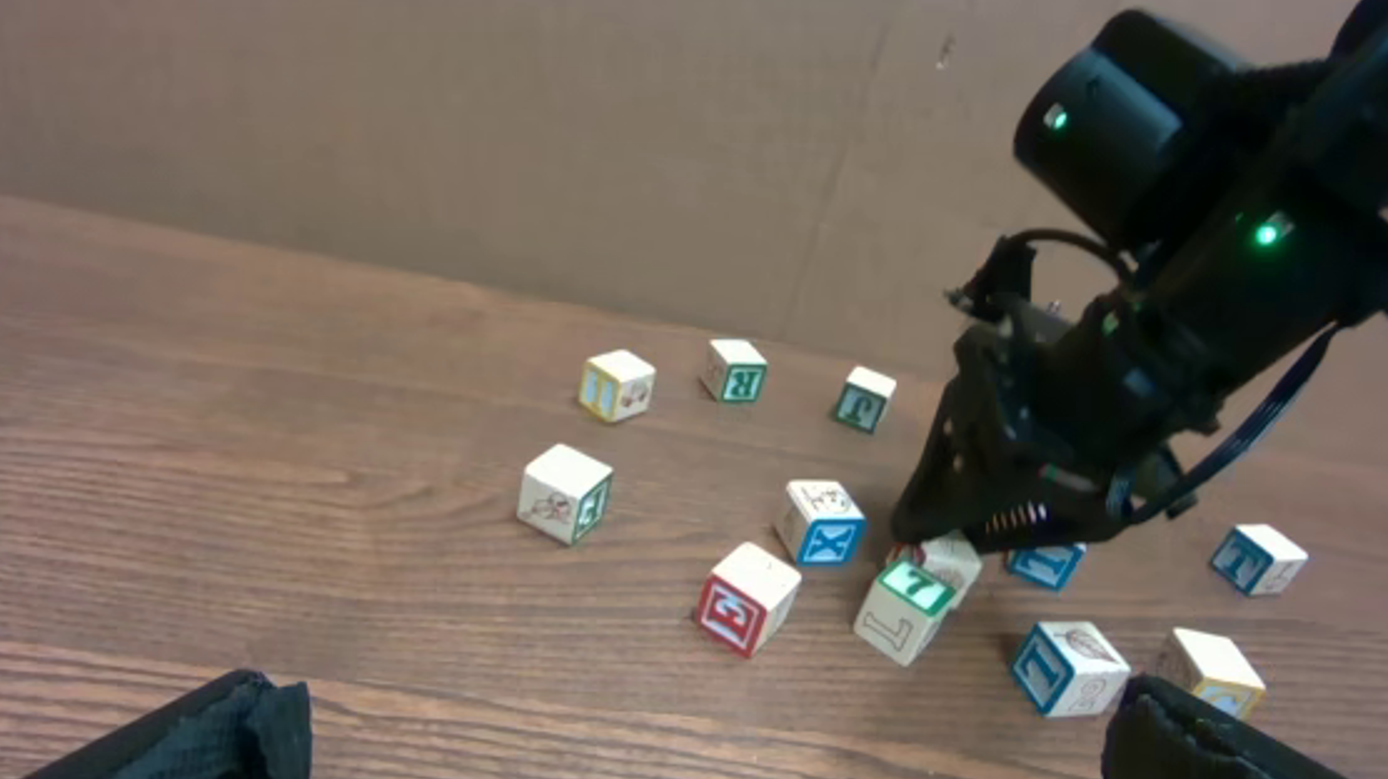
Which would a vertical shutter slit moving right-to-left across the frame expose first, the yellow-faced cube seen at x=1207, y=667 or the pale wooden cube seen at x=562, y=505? The yellow-faced cube
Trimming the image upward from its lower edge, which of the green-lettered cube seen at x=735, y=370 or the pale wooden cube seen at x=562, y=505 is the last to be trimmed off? The green-lettered cube
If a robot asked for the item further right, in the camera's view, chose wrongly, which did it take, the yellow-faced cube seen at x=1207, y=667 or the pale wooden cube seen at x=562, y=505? The pale wooden cube
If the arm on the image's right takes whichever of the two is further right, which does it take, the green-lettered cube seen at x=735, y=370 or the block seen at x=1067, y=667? The block
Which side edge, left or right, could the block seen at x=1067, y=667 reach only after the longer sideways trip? Left
